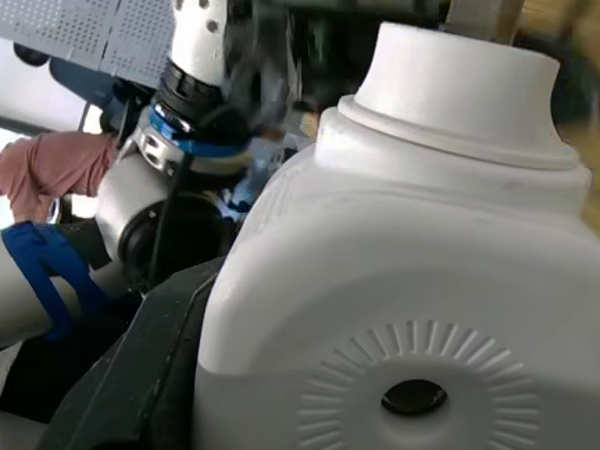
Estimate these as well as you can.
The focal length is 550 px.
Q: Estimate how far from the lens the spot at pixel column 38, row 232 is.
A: 33.3 cm
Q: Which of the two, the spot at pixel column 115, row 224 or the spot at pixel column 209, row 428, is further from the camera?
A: the spot at pixel column 115, row 224
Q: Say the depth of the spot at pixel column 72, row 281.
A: 32.6 cm
